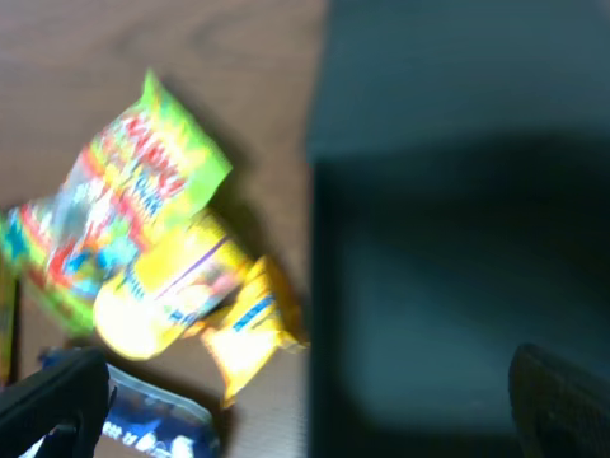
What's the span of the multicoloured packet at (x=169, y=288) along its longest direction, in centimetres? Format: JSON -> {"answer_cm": 9.9}
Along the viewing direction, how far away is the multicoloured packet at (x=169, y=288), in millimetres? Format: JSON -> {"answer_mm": 249}
